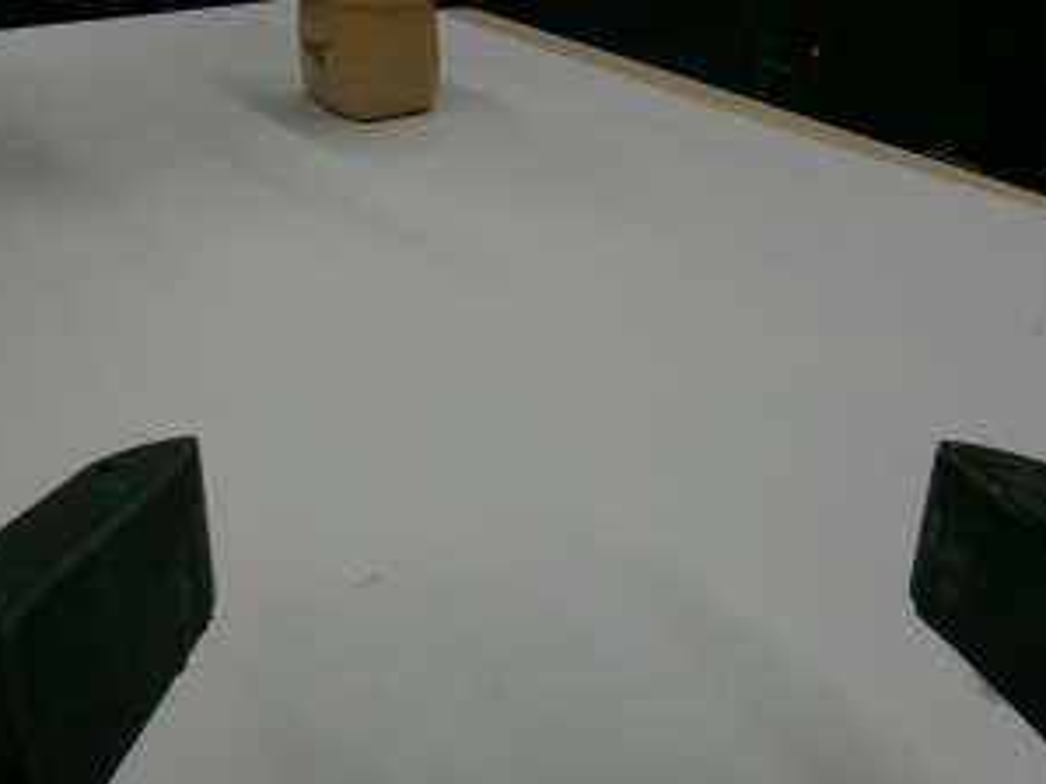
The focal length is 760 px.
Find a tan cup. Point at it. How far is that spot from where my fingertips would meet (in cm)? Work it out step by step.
Where the fingertips would meet: at (555, 477), depth ≈ 11.2 cm
Tan cup: at (369, 40), depth ≈ 38.9 cm
Forward = object depth − fingertip depth = 38.9 − 11.2 = 27.7 cm
Right of the fingertips ≈ -7.3 cm
Down from the fingertips ≈ -20.5 cm
Total distance = √(forward² + right² + down²) = √(27.7² + (-7.3)² + (-20.5)²) = 35.2 cm
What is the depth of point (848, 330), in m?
0.278
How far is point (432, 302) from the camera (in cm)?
27.8
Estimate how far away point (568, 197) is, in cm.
35.4
